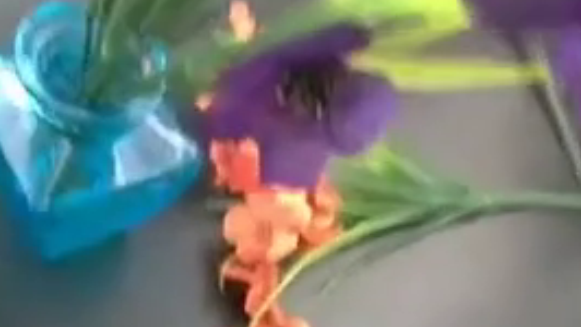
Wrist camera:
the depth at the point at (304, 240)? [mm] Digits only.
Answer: 369
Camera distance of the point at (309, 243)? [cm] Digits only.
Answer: 37.1
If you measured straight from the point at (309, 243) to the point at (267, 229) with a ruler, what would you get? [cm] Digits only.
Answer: 2.6
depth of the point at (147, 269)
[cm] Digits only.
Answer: 35.4
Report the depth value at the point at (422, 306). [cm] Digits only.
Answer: 39.0
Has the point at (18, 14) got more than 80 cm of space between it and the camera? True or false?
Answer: false
